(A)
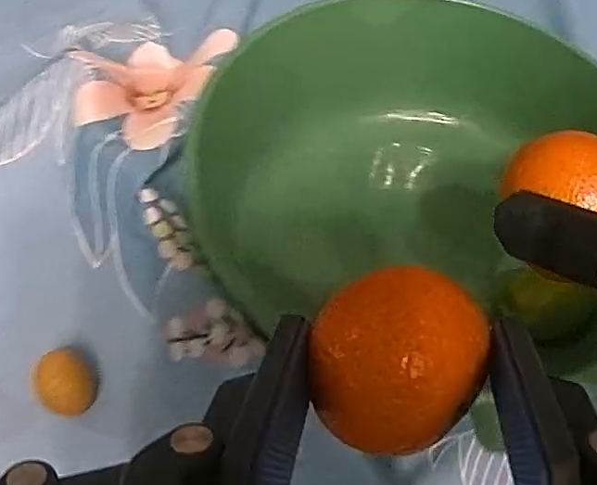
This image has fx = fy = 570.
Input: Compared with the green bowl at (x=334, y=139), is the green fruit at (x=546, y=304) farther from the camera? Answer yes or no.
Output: no
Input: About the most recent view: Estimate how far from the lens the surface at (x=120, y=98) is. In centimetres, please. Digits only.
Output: 28.5
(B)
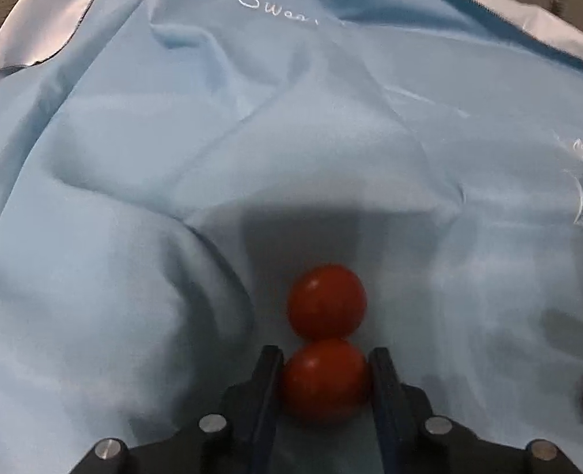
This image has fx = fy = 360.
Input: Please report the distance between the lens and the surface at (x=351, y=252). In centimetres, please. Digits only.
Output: 13.4
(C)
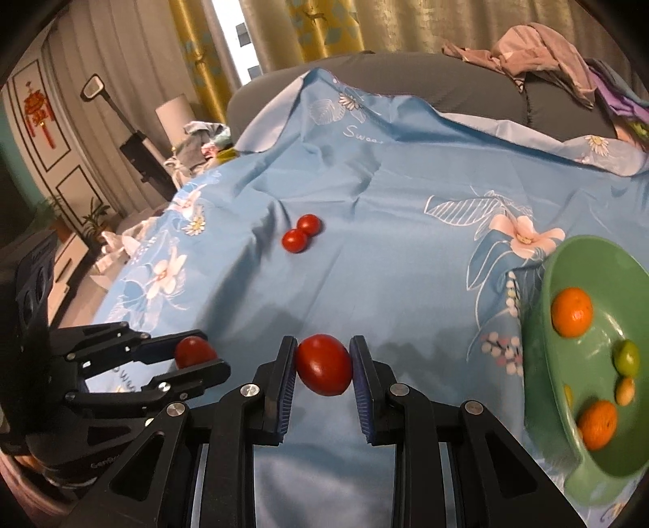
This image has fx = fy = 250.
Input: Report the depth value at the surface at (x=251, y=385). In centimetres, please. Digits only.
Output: 8.0
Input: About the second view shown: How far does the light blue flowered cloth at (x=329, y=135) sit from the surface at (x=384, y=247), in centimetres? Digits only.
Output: 5.6
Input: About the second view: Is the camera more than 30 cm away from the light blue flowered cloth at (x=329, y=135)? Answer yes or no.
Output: no
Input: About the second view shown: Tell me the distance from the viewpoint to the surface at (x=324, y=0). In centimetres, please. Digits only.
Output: 30.2
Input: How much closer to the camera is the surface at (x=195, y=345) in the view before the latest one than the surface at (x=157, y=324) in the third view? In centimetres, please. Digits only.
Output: 16.4
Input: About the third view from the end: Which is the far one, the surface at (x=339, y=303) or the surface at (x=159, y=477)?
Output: surface at (x=339, y=303)
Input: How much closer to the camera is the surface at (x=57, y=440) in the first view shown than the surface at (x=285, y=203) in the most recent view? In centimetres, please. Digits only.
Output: 10.4
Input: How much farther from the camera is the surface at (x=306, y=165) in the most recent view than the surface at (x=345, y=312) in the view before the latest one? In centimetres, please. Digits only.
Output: 31.8
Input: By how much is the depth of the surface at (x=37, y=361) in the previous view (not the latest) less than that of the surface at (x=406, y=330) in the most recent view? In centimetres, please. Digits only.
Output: 10.9
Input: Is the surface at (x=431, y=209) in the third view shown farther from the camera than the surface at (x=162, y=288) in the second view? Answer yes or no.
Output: yes
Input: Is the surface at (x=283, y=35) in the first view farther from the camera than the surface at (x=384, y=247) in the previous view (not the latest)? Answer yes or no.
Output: yes
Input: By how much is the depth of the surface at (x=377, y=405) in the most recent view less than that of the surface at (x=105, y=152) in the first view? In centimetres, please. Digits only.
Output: 18.6
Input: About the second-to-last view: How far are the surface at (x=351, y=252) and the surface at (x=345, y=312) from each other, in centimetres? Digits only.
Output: 2.7
